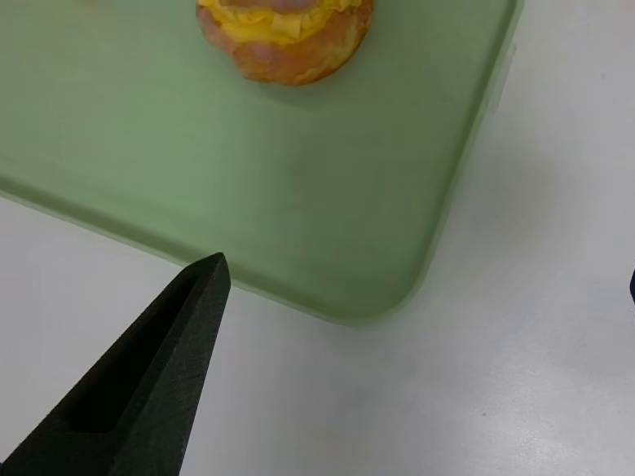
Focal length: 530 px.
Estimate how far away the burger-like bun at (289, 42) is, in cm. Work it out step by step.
True span ≈ 6.1 cm
Opposite edges: (210, 42), (360, 42)
Span in pixels = 360 - 210 = 150 px
Depth = focal length * true span / span in pixels = 530 * 6.1 / 150 = 21.6 cm
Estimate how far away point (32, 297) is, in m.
0.27
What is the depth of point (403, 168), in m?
0.24
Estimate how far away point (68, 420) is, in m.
0.07
